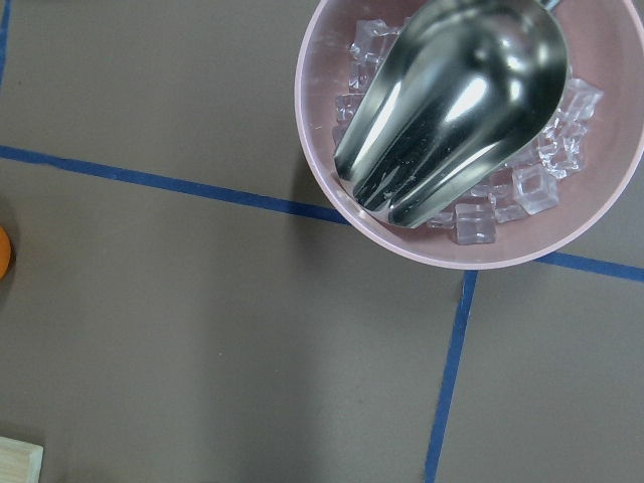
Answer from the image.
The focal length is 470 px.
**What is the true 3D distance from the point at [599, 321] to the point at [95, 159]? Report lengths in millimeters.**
414

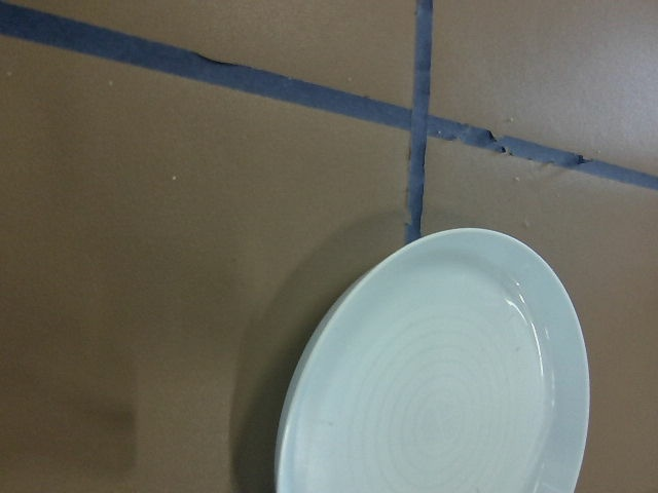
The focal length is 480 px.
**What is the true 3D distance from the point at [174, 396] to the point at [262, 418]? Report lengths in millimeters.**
36

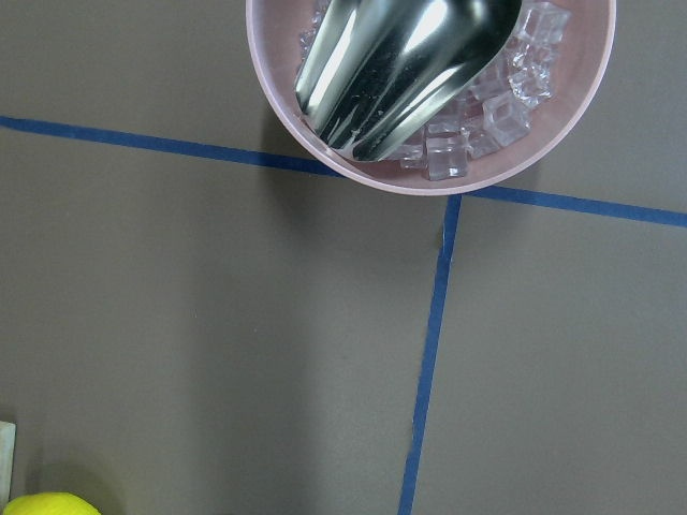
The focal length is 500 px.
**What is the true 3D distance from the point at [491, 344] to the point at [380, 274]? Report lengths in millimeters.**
98

